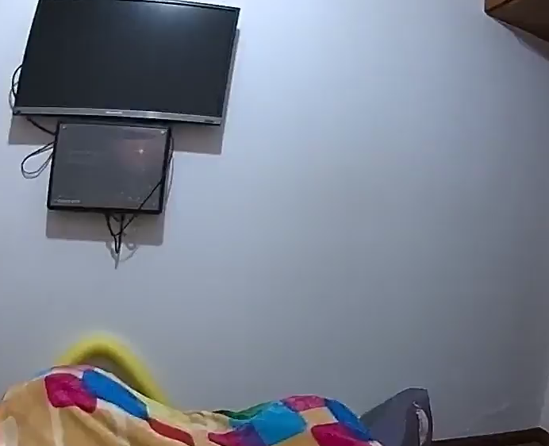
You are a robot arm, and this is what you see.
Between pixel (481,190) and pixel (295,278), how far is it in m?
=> around 0.89 metres
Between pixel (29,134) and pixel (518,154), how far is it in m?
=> around 1.98 metres
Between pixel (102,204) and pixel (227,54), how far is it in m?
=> around 0.65 metres
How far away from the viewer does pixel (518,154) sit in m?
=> around 1.99 metres
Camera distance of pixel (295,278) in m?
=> around 1.76 metres
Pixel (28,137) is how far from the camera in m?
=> around 1.54 metres
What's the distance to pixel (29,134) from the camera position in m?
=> around 1.54 metres
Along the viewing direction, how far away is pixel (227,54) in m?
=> around 1.62 metres
